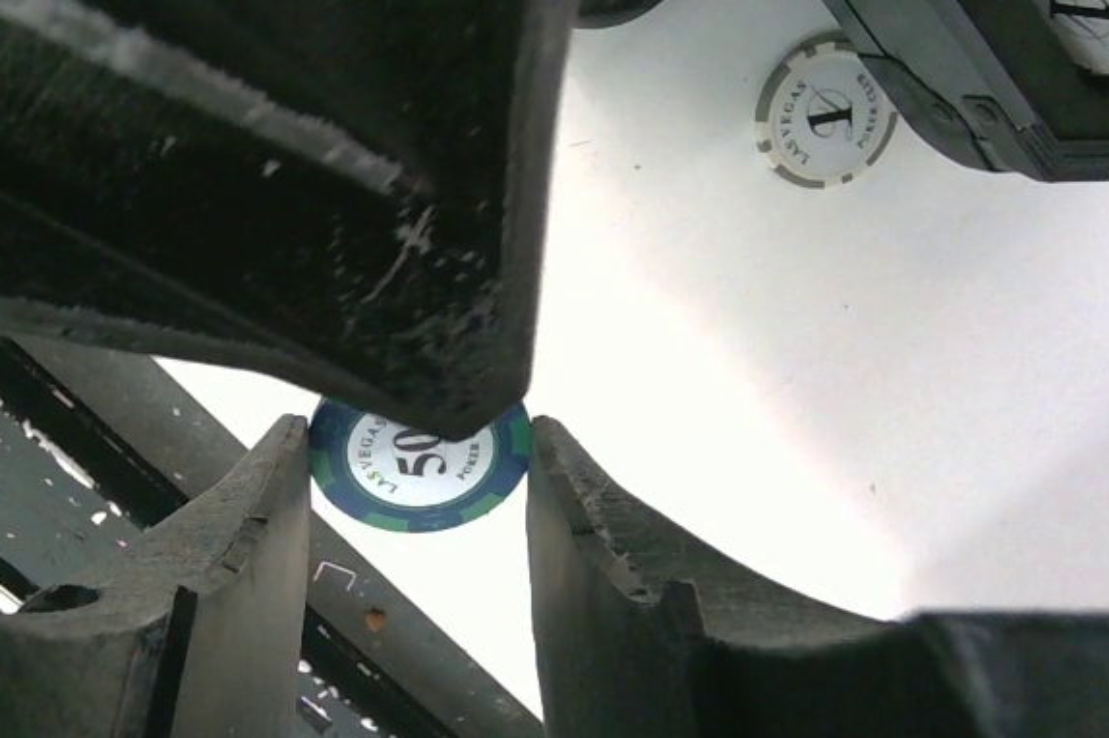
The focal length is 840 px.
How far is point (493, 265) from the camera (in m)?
0.075
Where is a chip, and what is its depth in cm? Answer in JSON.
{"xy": [825, 114], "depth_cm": 23.0}
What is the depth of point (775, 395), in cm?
25.8
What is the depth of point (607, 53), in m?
0.221
